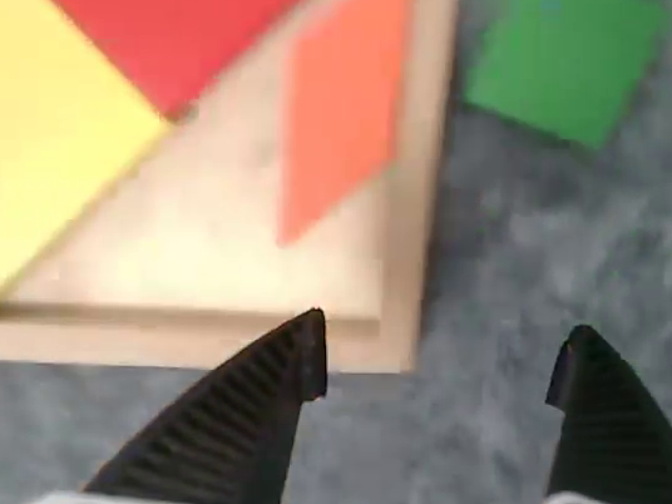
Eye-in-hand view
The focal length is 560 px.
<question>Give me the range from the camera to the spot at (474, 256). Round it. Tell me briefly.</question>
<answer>15 cm from the camera.</answer>
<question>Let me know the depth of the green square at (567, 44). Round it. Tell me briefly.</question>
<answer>Looks like 13 cm.</answer>
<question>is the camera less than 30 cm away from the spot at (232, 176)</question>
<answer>yes</answer>
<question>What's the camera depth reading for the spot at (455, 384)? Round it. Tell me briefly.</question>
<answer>Its depth is about 16 cm.</answer>
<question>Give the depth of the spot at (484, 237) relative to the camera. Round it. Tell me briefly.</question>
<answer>The depth is 15 cm.</answer>
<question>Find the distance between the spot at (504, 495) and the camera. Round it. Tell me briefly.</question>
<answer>Depth: 17 cm.</answer>
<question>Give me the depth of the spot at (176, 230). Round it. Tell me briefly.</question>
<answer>I'd estimate 15 cm.</answer>
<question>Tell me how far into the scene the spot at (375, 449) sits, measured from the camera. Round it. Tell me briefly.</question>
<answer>It's about 16 cm away.</answer>
